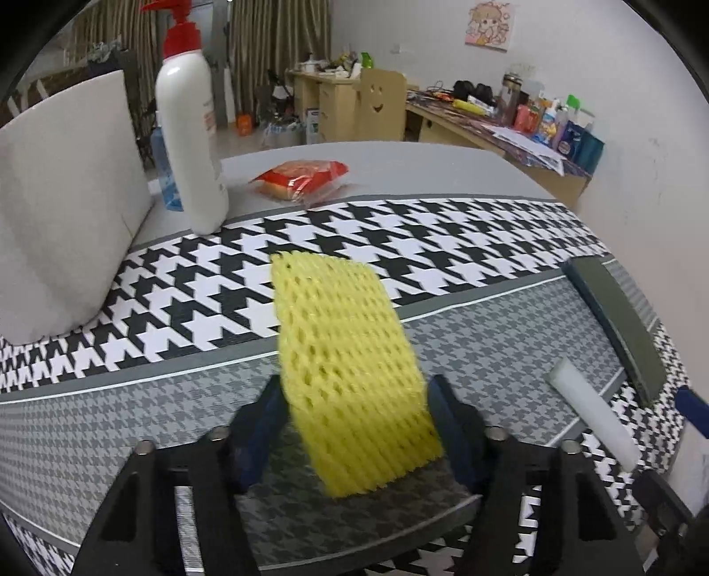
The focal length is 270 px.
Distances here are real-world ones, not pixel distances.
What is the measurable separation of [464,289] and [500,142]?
0.555 m

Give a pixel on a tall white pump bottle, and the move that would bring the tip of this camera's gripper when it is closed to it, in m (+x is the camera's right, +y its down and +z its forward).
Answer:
[192, 146], offset (-0.108, -0.141, 0.002)

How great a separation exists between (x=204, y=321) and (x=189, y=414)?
0.186 ft

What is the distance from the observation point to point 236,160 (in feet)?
0.924

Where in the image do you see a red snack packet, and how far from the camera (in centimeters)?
[301,177], 20.7 centimeters

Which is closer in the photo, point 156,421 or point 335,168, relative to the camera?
point 156,421

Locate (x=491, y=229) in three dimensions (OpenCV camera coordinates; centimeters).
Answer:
(12.7, -7.5, 22.8)

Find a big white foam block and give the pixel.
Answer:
[62, 213]

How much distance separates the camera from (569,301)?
180 mm

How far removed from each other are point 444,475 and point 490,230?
0.694 ft

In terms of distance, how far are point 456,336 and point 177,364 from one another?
159 mm

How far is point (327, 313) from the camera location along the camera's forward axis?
12.2 cm

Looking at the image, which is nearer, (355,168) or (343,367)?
(343,367)

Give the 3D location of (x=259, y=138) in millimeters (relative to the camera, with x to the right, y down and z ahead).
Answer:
(-1020, -1775, 2326)

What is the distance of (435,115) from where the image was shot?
0.601 meters

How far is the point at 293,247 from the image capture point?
18.5cm

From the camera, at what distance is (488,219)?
0.237 m

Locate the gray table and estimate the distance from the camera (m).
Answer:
[399, 169], 0.285 m

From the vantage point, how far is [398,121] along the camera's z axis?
29.57 inches

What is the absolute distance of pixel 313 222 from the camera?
20.5 cm

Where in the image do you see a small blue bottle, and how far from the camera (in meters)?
(165, 175), 0.188 meters

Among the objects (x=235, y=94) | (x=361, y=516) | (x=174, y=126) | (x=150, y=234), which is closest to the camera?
(x=361, y=516)
